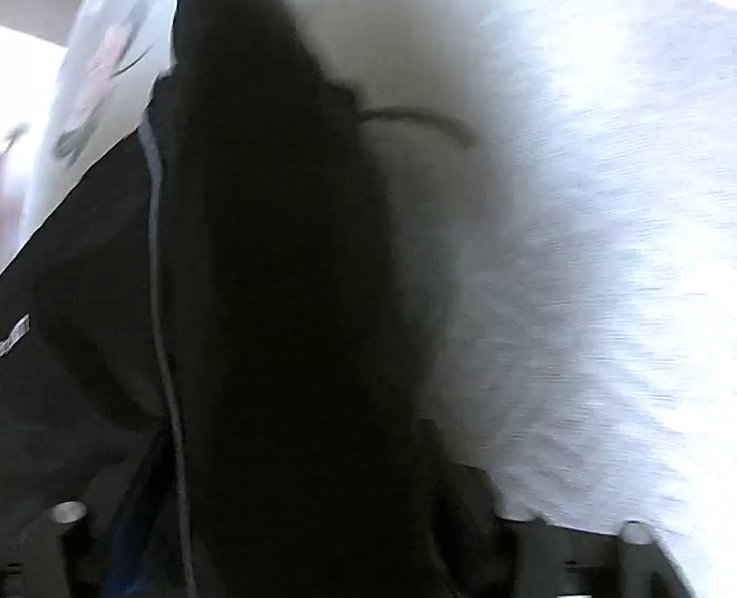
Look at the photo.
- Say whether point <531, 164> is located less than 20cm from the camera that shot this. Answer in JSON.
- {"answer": true}
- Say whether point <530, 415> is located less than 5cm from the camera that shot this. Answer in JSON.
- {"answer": false}
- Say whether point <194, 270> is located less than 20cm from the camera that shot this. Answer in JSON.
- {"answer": true}
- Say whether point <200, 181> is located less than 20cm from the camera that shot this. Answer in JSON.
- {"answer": true}
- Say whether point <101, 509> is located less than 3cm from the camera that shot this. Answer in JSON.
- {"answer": false}
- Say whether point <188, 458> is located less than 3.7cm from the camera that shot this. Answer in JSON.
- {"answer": false}
